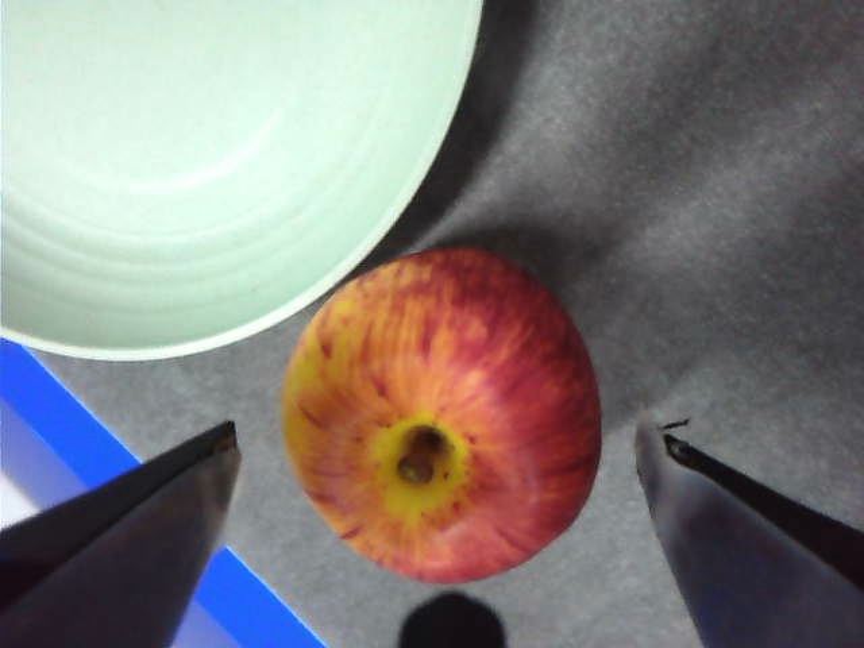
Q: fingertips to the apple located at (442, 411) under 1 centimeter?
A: No.
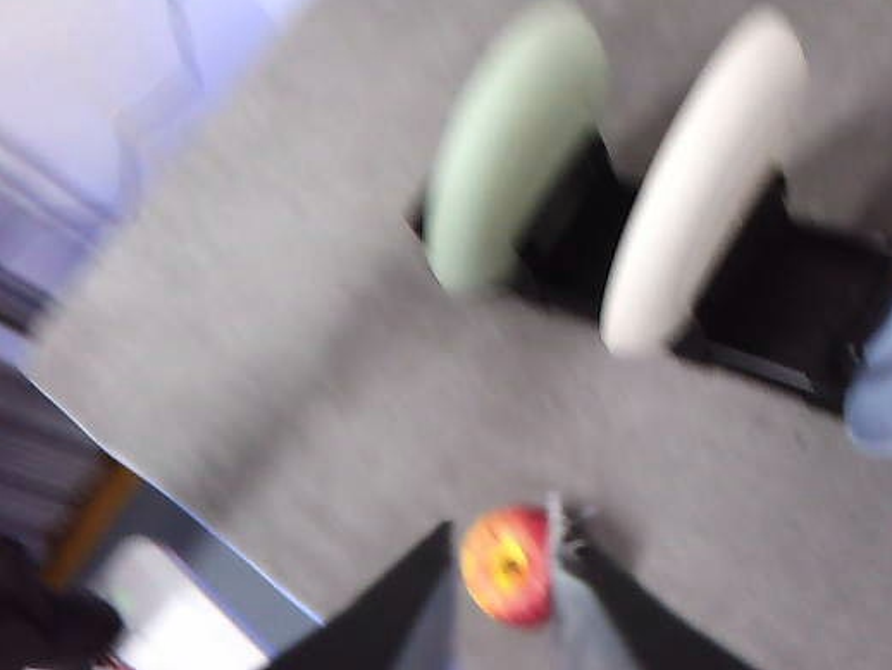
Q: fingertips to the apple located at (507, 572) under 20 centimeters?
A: No.
